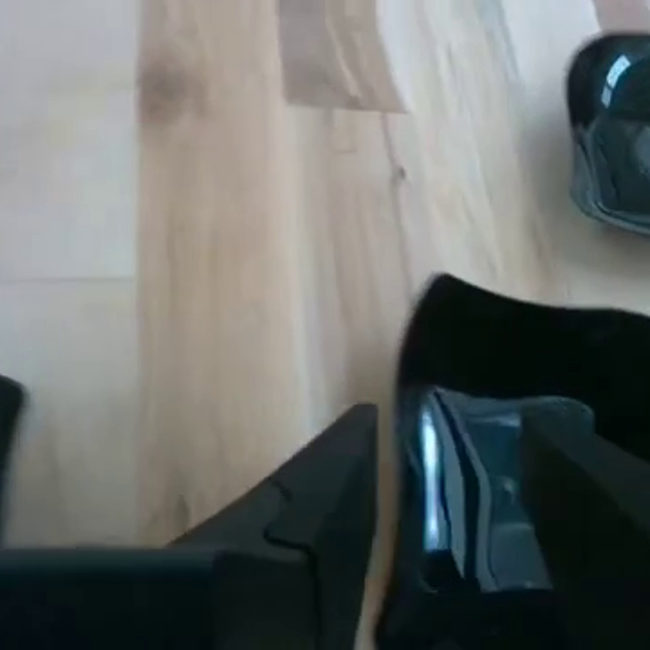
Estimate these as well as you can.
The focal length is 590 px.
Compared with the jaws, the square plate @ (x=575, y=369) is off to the right.
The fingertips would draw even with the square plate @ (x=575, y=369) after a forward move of 0.038m.
